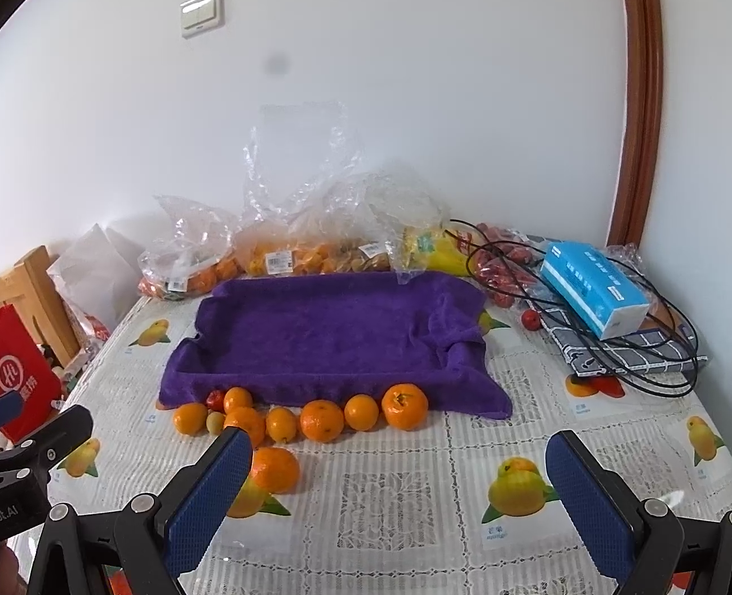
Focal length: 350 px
Given the point at (471, 98) and the blue box at (593, 285), return the one farther from the camera. Answer: The point at (471, 98)
between the point at (362, 190) and the point at (329, 121) which is further from camera Answer: The point at (329, 121)
distance from camera to the point at (191, 523)? I need it in centimeters. Answer: Around 6.4 centimeters
what depth is the purple towel-lined tray at (330, 331) at
I need it in centimeters. Answer: Around 45.0 centimeters
I'm trying to figure out if the point at (434, 413) or the point at (422, 562) is closer to the camera. Which? Answer: The point at (422, 562)
How far is the point at (218, 351) away from the blue box at (593, 285)? I need it in centimeters. Answer: Around 49.4 centimeters
